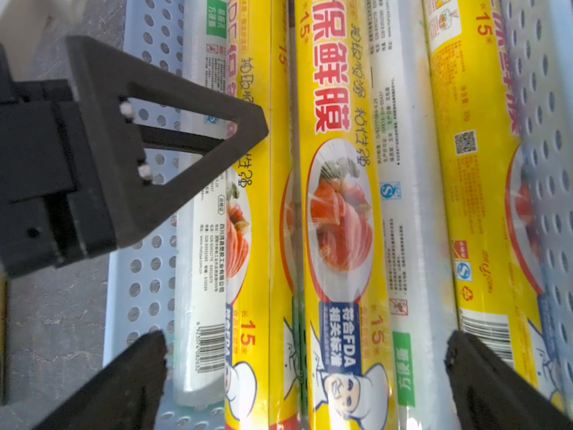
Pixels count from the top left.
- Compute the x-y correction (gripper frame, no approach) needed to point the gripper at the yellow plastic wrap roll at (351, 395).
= 0.8 in right; 1.7 in down
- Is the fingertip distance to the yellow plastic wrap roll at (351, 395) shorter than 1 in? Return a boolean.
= false
